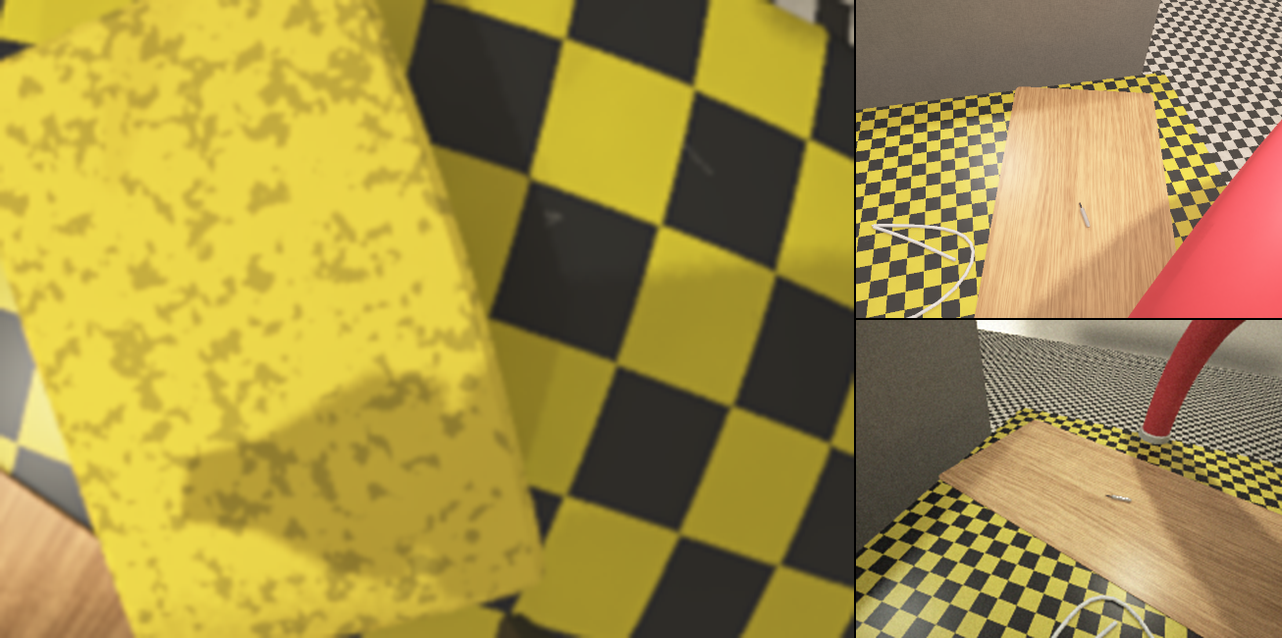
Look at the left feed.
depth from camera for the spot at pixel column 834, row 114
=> 16.4 cm
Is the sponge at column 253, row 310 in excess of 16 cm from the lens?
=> no
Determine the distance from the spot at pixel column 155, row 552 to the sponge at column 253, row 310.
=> 4.5 cm
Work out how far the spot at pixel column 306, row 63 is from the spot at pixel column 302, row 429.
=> 5.7 cm
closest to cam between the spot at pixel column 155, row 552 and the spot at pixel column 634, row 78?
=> the spot at pixel column 155, row 552
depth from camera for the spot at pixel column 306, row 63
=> 12.0 cm
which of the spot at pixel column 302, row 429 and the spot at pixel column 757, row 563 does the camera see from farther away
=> the spot at pixel column 757, row 563
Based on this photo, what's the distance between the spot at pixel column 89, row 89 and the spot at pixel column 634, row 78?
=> 10.6 cm
